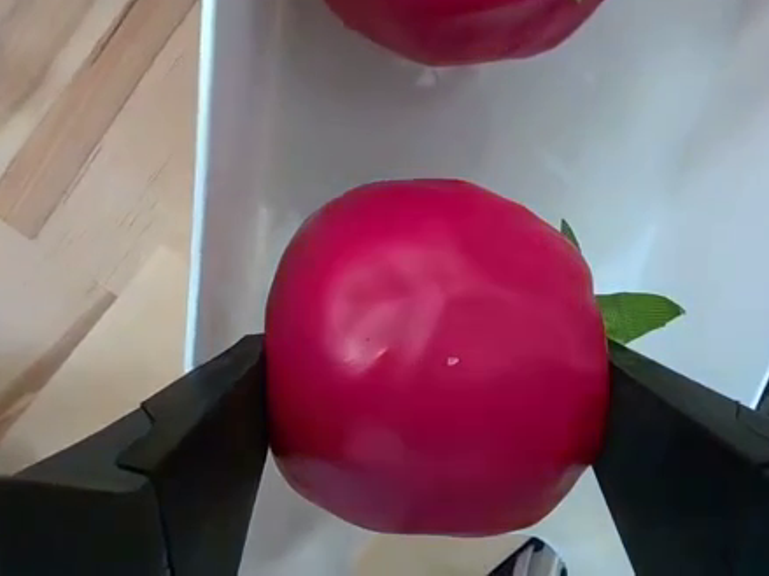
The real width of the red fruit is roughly 2 inches.
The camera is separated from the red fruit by 3 inches.
